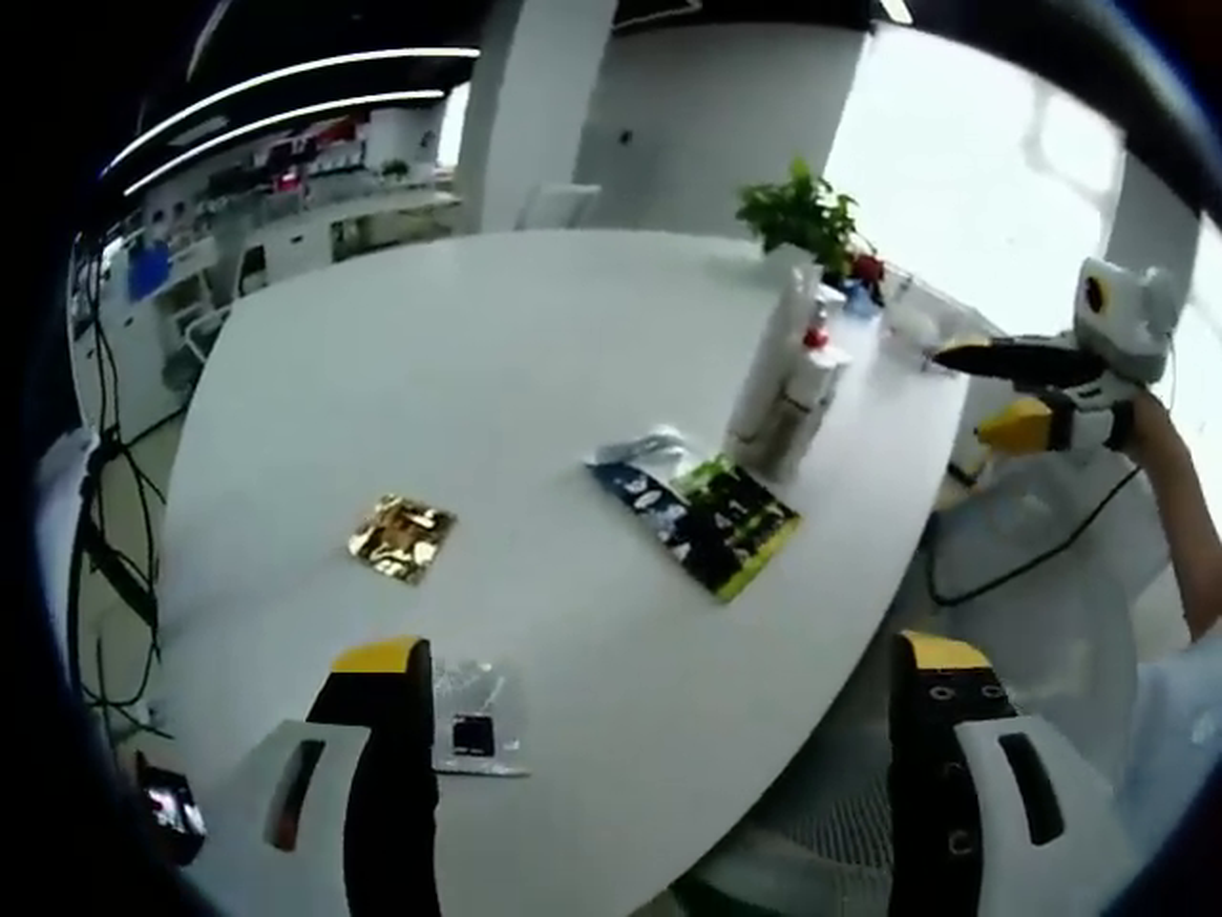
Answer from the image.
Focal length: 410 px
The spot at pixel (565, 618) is 0 millimeters above the tabletop.
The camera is 223 millimeters above the tabletop.
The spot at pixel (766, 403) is 72 millimeters above the tabletop.
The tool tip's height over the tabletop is 104 millimeters.
